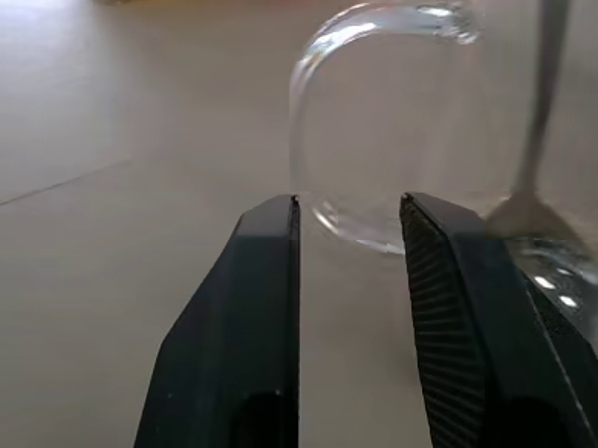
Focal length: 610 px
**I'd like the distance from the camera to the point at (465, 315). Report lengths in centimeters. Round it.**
~7 cm

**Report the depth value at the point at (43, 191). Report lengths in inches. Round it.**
~8 in

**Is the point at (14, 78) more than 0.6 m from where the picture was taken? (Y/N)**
N

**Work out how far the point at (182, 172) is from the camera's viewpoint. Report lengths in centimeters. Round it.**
~22 cm

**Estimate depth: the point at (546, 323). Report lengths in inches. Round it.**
~3 in

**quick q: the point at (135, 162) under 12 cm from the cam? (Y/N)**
N

